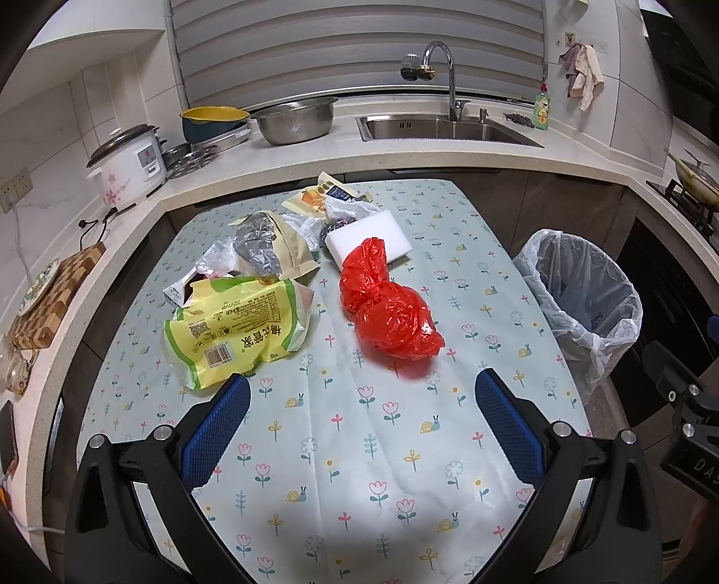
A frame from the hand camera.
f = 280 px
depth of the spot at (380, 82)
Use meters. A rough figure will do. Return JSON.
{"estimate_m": 0.91}
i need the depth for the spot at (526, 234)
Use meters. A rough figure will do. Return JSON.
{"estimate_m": 0.76}
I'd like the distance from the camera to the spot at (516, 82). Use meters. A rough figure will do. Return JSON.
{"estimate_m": 0.86}
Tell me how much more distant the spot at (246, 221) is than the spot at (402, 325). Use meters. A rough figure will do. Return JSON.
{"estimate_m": 0.09}
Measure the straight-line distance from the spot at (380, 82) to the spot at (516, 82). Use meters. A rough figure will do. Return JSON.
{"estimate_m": 0.66}
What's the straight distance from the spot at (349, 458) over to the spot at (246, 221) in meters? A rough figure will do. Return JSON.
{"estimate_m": 0.30}
